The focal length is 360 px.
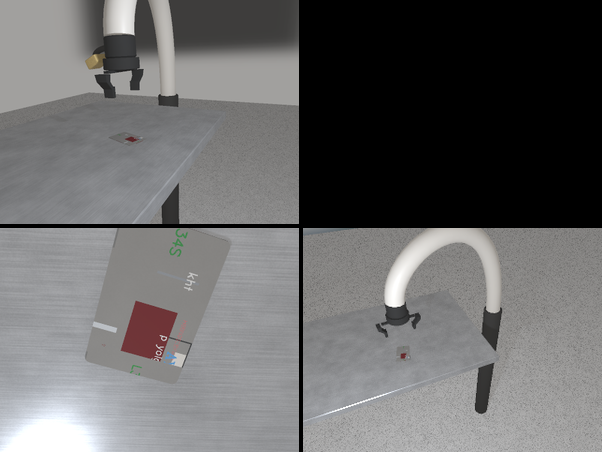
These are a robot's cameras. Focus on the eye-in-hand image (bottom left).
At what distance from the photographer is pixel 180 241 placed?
17.2 cm

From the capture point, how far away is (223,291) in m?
0.183

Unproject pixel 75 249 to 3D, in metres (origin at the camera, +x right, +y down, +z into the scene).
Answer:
(-0.035, -0.044, 0.177)

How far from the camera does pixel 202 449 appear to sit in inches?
9.17

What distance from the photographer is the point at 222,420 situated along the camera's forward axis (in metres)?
0.222

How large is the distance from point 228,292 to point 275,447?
0.111 m

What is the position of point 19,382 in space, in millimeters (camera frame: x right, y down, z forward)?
(-75, 25, 214)

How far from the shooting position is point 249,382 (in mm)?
208

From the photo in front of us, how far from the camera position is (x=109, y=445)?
0.234 m

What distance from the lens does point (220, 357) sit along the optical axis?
0.661ft

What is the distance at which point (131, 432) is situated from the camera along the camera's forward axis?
0.749ft

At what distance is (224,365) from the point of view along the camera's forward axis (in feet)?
0.668

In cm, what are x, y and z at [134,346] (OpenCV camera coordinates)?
(-0.8, 0.4, 19.9)
